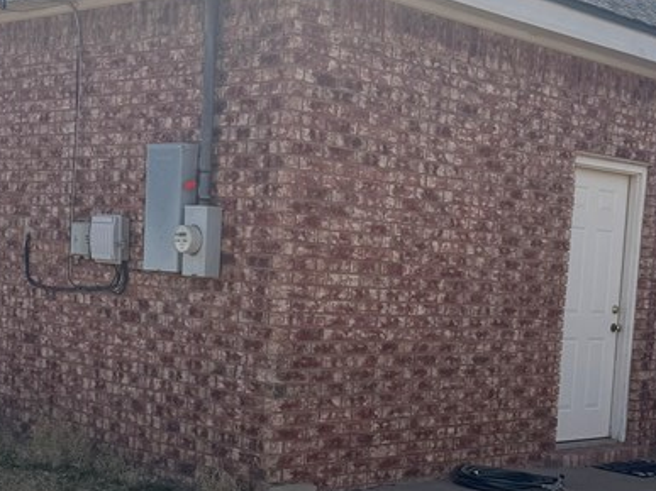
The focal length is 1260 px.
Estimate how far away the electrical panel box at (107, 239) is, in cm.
872.7
